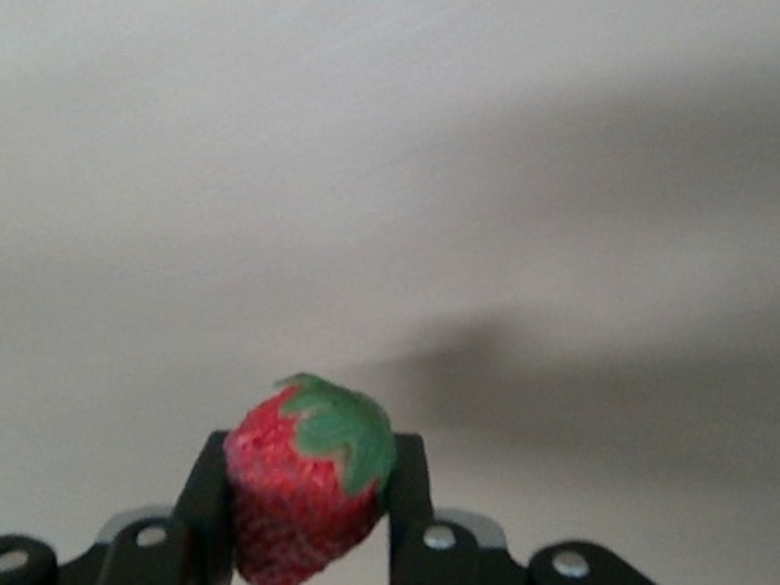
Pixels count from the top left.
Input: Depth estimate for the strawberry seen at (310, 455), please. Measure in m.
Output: 0.13 meters from the camera.
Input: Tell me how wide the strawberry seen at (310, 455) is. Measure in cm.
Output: Looks like 3 centimeters.
